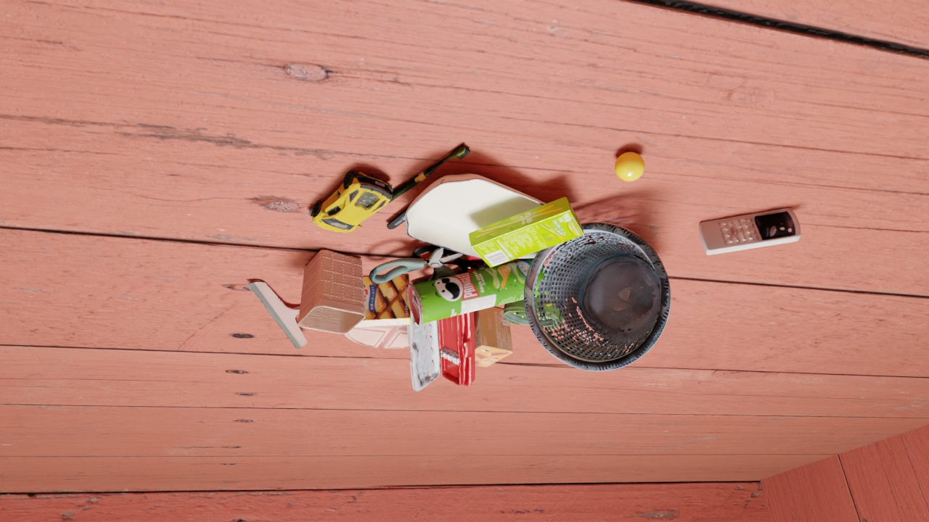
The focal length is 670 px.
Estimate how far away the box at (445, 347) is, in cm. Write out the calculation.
Edges: (413, 314), (413, 389)
Real span parallel to the image plane ≈ 14.3 cm
Span in the image = 389 − 314 = 75 px
Distance from the camera = focal length × real span / span in the image = 670 × 14.3 / 75 = 127.7 cm
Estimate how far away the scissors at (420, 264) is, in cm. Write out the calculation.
Edges: (370, 279), (462, 253)
Real span parallel to the image plane ≈ 16.1 cm
Span in the image = √((462 − 370)² + (279 − 253)²) = 96 px
Distance from the camera = focal length × real span / span in the image = 670 × 16.1 / 96 = 112.4 cm
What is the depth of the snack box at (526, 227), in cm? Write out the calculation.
Edges: (475, 251), (574, 214)
Real span parallel to the image plane ≈ 15.9 cm
Span in the image = √((574 − 475)² + (251 − 214)²) = 106 px
Distance from the camera = focal length × real span / span in the image = 670 × 15.9 / 106 = 100.5 cm
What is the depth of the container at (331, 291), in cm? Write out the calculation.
Edges: (330, 250), (330, 332)
Real span parallel to the image plane ≈ 13.8 cm
Span in the image = 332 − 250 = 82 px
Distance from the camera = focal length × real span / span in the image = 670 × 13.8 / 82 = 112.8 cm
